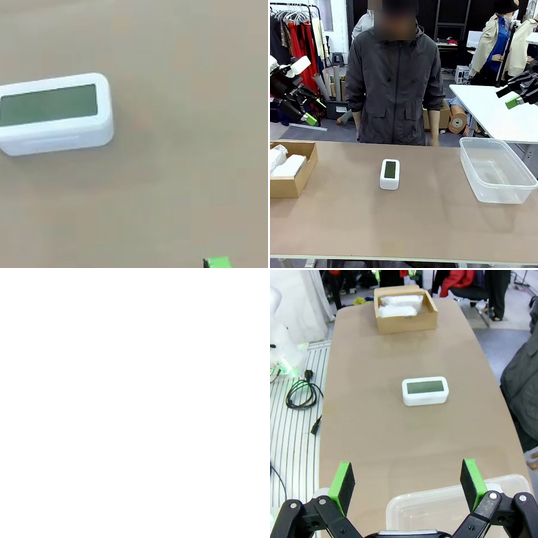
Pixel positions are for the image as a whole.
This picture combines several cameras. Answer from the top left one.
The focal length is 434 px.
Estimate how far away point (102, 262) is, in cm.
43.5
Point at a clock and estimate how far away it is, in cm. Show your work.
Pixel: (50, 114)
Opposite edges: (45, 79), (53, 150)
Size in the image = sqrt((53 - 45)^2 + (150 - 79)^2) = 71 px
True size: about 8.0 cm
Depth = focal length * true size / size in the image = 434 * 8.0 / 71 = 48.9 cm
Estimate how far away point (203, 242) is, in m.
0.427
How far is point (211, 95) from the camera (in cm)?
49.2
